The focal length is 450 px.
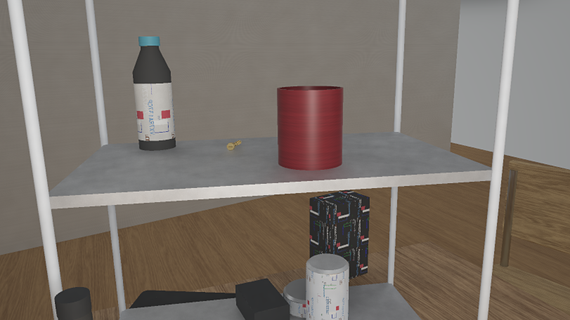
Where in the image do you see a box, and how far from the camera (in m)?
(341, 228), 0.876 m

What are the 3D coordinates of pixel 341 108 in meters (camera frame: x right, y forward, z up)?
(0.068, 0.548, 0.063)

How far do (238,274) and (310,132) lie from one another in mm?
2188

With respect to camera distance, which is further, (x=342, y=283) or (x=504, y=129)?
(x=342, y=283)

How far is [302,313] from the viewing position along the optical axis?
0.751 m

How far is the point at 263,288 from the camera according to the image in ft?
2.551

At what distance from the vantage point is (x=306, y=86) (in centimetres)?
59.7

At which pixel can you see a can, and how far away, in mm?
(327,297), 671 mm

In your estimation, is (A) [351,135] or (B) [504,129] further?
(A) [351,135]

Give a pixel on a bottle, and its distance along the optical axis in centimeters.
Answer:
(153, 97), 65.4 centimeters

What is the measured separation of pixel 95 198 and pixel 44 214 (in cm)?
5.0

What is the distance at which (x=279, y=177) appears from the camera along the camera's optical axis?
510 millimetres

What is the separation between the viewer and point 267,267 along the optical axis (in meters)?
2.668

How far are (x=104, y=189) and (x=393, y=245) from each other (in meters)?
0.564

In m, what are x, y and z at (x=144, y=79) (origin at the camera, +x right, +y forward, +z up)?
(-0.202, 0.648, 0.115)

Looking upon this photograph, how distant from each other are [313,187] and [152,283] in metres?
2.230

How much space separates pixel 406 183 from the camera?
516 millimetres

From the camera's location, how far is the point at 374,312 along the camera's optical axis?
2.535ft

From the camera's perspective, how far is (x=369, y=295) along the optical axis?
83.0 centimetres

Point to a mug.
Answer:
(310, 127)
